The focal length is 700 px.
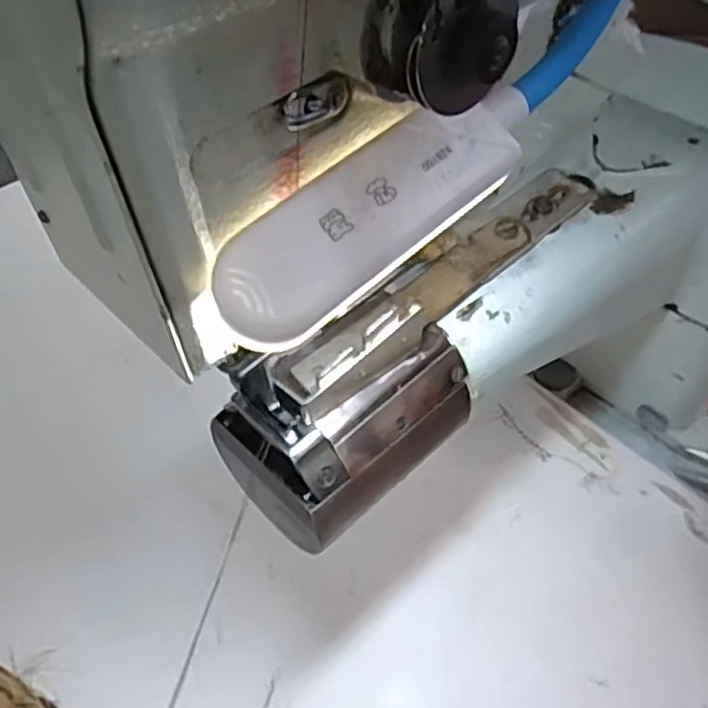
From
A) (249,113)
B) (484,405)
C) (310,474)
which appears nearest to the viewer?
(249,113)

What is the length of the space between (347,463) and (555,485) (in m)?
0.201

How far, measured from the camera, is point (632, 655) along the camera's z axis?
34.3cm

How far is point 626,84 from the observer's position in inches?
14.07

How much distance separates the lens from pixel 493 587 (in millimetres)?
367

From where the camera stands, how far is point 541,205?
0.997 feet

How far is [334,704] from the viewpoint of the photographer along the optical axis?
13.16 inches

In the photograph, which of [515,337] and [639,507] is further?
[639,507]

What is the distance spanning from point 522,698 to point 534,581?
5.8 cm

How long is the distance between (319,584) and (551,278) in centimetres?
19.7

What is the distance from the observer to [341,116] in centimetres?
15.1

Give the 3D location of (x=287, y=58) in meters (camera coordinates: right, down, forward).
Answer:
(-0.013, -0.056, 0.132)

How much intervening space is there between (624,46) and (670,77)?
0.028 m

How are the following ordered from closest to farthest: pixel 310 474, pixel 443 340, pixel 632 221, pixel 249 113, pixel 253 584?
1. pixel 249 113
2. pixel 310 474
3. pixel 443 340
4. pixel 632 221
5. pixel 253 584

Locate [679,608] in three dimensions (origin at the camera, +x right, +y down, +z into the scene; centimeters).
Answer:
(16.6, 12.9, 35.7)

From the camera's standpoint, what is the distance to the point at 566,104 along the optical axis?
1.288 feet

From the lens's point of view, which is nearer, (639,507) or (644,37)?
(644,37)

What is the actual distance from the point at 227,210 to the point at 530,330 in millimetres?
175

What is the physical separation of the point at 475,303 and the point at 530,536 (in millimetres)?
165

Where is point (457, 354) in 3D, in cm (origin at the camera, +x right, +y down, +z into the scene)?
(4.0, 0.0, 26.8)

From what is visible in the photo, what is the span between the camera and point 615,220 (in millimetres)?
308

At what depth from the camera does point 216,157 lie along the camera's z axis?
13.4cm

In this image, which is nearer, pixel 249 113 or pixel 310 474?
pixel 249 113
